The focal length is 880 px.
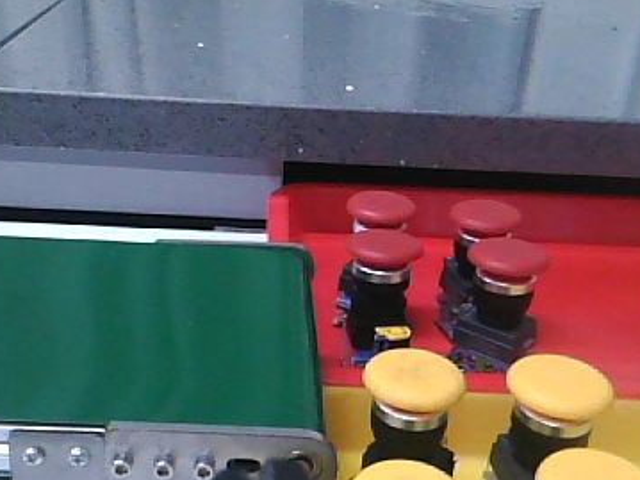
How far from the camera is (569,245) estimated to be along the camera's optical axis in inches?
24.83

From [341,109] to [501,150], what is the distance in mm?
110

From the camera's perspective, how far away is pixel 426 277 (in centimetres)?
56.9

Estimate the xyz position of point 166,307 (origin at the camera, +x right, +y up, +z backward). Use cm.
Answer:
(-6.7, -2.9, -37.7)

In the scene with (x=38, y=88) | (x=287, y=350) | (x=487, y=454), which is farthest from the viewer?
(x=38, y=88)

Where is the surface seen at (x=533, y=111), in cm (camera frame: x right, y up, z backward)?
(13.9, 8.3, -59.7)

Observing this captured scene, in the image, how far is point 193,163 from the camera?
0.602 metres

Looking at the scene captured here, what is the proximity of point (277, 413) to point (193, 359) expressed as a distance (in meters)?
0.047

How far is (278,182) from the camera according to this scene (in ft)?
2.014

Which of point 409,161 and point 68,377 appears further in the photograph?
point 409,161

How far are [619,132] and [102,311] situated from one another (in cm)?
37.5

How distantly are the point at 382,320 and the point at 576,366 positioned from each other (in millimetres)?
117

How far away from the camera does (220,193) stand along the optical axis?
2.017 ft

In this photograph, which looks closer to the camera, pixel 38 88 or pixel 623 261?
pixel 38 88

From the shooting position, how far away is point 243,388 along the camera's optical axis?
0.326m

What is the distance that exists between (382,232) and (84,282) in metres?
0.151

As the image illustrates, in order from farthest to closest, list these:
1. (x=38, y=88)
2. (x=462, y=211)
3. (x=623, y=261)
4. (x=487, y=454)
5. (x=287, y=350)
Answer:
1. (x=623, y=261)
2. (x=38, y=88)
3. (x=462, y=211)
4. (x=487, y=454)
5. (x=287, y=350)

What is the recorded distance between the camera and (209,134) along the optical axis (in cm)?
58.2

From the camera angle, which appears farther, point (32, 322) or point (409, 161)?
point (409, 161)

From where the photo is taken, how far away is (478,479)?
15.63 inches

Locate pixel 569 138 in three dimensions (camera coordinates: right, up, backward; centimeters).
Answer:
(16.1, 6.5, -59.3)

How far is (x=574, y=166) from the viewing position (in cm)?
60.2

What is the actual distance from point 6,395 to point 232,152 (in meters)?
0.307
